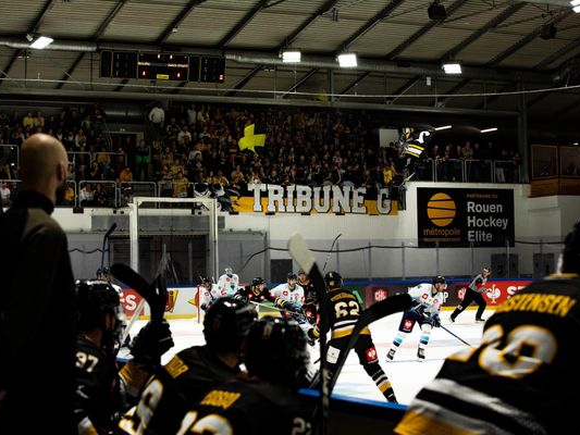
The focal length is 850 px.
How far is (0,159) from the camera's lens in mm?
21481

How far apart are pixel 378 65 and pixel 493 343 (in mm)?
23304

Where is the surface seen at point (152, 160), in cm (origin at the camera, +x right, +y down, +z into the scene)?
(-384, -160, 2390)

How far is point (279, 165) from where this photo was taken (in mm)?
24952

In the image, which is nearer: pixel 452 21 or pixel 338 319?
pixel 338 319

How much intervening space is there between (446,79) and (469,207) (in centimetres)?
413

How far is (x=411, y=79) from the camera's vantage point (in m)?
27.5

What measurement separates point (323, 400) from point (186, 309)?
57.2ft

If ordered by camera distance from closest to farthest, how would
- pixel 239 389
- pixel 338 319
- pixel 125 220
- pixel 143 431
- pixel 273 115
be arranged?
pixel 239 389, pixel 143 431, pixel 338 319, pixel 125 220, pixel 273 115

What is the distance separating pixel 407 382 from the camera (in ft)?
35.3

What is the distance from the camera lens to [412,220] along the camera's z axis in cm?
2639

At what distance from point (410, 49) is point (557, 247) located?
7.16m

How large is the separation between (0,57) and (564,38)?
1614cm

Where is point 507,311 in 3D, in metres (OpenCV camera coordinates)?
(0.66, 0.28, 2.59)

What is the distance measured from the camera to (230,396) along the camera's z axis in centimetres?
254

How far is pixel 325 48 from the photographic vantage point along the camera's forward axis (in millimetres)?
24461

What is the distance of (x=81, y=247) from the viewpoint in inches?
795

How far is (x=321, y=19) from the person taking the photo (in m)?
22.4

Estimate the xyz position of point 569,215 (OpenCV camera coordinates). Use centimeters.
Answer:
(889, -5, 2725)

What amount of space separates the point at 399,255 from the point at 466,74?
721 centimetres

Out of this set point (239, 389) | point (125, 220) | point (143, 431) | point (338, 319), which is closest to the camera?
point (239, 389)

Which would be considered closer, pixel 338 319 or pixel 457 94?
pixel 338 319

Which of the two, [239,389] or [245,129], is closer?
[239,389]
